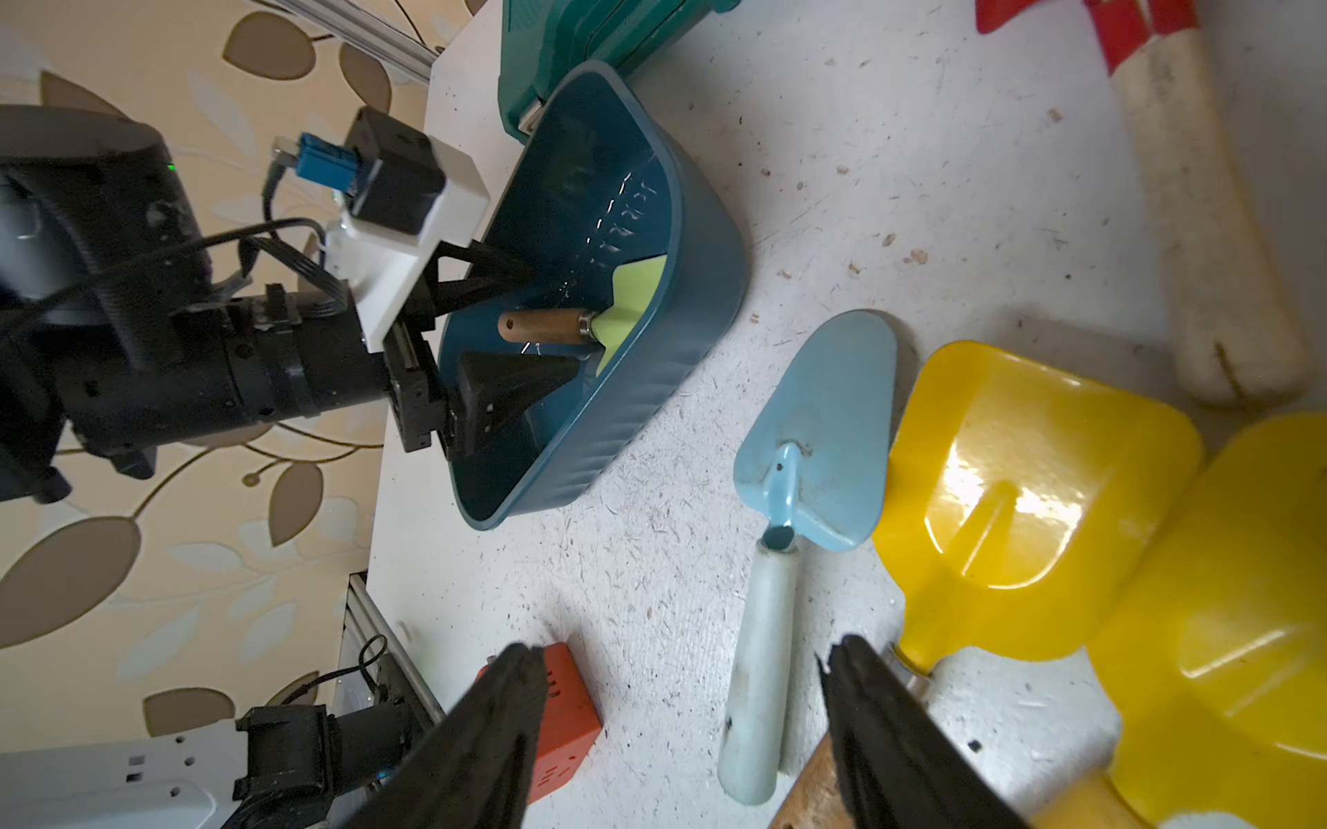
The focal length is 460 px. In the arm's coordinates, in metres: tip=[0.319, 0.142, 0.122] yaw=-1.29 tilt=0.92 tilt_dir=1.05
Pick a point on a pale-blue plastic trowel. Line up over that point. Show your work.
Pale-blue plastic trowel: pixel (813, 456)
Going straight down, the gripper lands at: (879, 580)
Gap right in the picture ≈ -0.012 m
Gap up in the picture ≈ 0.044 m
Picture right, in the arm's axes = (cos(yaw), sin(yaw)) = (cos(-1.29), sin(-1.29)) = (0.277, -0.961)
Picture up, in the arm's axes = (-sin(yaw), cos(yaw)) = (0.961, 0.277)
Move = gap right × picture right + gap up × picture up = -0.012 × (0.277, -0.961) + 0.044 × (0.961, 0.277) = (0.039, 0.024) m
Target = tip + move = (0.319, 0.142) + (0.039, 0.024) = (0.358, 0.166) m
Length of the move = √(0.039² + 0.024²) = 0.046 m
Lined up before moving (within 0.02 m)? 0.046 ≥ 0.02, so no
